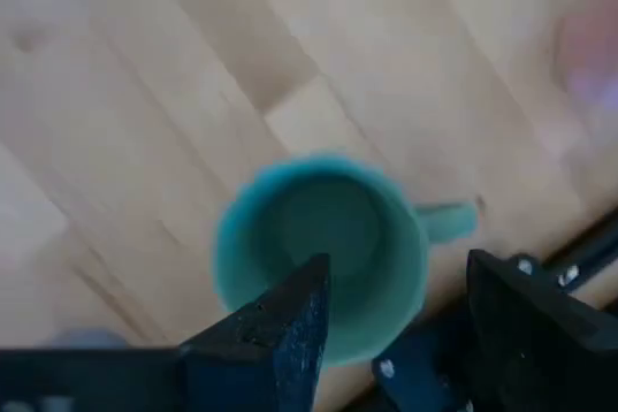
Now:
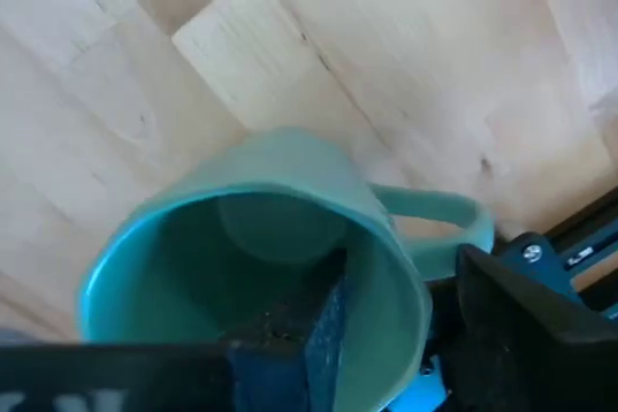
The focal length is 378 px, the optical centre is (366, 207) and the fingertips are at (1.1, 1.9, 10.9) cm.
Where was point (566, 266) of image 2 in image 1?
[559, 285]
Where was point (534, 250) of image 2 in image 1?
[525, 264]
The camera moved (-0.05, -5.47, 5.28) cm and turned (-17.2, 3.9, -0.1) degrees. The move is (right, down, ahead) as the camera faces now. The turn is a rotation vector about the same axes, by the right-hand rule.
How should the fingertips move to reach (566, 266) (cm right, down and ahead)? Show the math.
In image 1: (559, 285)
Lens distortion: small
Without the rotation = (559, 285) rotated by (17.2, -3.9, 0.1) degrees = (525, 170)
Disparity in y = 170 - 266 = -96 px
Pixels from centre = 170 - 207 = -37 px
Depth = (focal length * move down - pixels from centre * move ahead) / disparity = (378 * (-5.47) - (-37) * 5.28) / (-96) = (-2067.66 - (-195.36)) / (-96) = -1872.3 / (-96) = 19.5 cm
Right of the camera = (x - centre x) * depth / focal length = (566 - 366) * 19.5 / 378 = 10.3 cm
Down from the camera = (y - centre y) * depth / focal length = (266 - 207) * 19.5 / 378 = 3.0 cm
Offset = (right, down, depth) - fingertips = (10.3, 3.0, 19.5) - (1.1, 1.9, 10.9) = (9.2, 1.1, 8.6) cm
Between the fingers? no
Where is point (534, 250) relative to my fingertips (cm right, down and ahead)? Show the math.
In image 1: (525, 264)
Lens distortion: small
Without the rotation = (525, 264) rotated by (17.2, -3.9, 0.1) degrees = (495, 150)
Disparity in y = 150 - 250 = -100 px
Pixels from centre = 150 - 207 = -57 px
Depth = (focal length * move down - pixels from centre * move ahead) / disparity = (378 * (-5.47) - (-57) * 5.28) / (-100) = (-2067.66 - (-300.96)) / (-100) = -1766.7 / (-100) = 17.7 cm
Right of the camera = (x - centre x) * depth / focal length = (534 - 366) * 17.7 / 378 = 7.9 cm
Down from the camera = (y - centre y) * depth / focal length = (250 - 207) * 17.7 / 378 = 2.0 cm
Offset = (right, down, depth) - fingertips = (7.9, 2.0, 17.7) - (1.1, 1.9, 10.9) = (6.8, 0.1, 6.8) cm
Between the fingers? no
